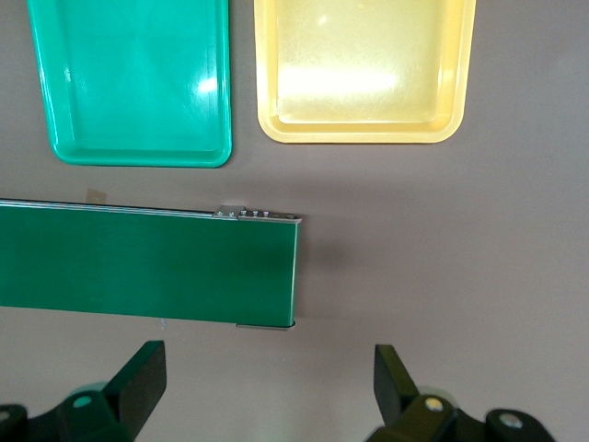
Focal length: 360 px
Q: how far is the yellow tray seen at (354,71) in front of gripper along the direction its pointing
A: 0.332 m
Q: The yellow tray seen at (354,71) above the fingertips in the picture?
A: yes
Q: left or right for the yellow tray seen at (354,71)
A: right
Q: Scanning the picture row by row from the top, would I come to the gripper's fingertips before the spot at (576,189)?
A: no
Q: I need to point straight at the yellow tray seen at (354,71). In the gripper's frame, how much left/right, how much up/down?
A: 0.091 m right and 0.223 m up
